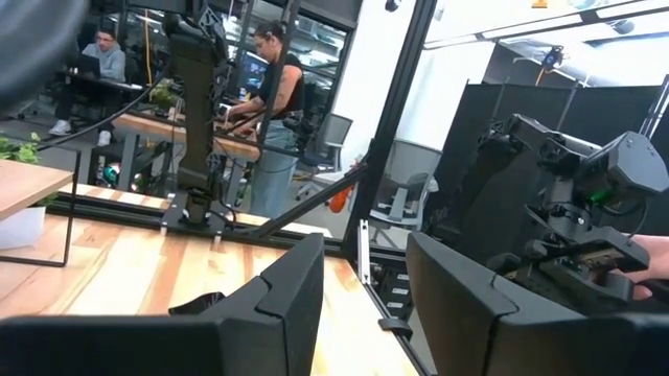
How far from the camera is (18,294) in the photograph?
432 millimetres

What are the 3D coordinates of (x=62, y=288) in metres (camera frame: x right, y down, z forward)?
(-0.379, 0.134, 0.463)

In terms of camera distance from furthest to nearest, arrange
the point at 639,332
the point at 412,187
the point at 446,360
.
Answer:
1. the point at 412,187
2. the point at 446,360
3. the point at 639,332

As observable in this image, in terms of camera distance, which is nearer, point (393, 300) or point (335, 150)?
point (393, 300)

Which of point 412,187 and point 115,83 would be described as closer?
point 412,187

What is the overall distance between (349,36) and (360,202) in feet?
11.976

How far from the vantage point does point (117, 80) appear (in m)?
3.465

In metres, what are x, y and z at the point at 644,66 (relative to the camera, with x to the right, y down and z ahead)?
(2.598, -1.060, 2.835)

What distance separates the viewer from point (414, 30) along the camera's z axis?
0.707m

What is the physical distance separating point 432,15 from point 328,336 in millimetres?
657

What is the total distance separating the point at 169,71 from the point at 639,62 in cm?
380.1

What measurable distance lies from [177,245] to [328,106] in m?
3.452

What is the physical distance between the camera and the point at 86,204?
686mm

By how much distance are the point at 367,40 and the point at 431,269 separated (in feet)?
13.769

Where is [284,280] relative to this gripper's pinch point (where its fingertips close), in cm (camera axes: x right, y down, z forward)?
(-2.1, 0.0, -3.8)

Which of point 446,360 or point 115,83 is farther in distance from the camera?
point 115,83

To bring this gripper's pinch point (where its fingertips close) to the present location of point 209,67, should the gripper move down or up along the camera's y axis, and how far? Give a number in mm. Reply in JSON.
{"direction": "up", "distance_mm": 217}

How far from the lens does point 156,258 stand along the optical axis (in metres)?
0.598

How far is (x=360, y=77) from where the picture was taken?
3.869 m

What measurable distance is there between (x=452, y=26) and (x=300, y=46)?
1.701 metres

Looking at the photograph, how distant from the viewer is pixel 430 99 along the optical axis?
3698mm

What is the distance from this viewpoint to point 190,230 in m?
0.705

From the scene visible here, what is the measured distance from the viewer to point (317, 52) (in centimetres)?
391.9

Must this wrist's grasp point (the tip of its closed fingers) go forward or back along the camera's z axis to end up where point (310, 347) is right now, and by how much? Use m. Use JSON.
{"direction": "back", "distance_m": 0.026}

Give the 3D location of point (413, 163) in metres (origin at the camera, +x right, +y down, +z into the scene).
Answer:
(0.549, -0.202, 2.431)

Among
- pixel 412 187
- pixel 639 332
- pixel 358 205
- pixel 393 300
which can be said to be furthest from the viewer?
pixel 412 187

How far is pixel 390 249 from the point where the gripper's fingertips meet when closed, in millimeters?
820
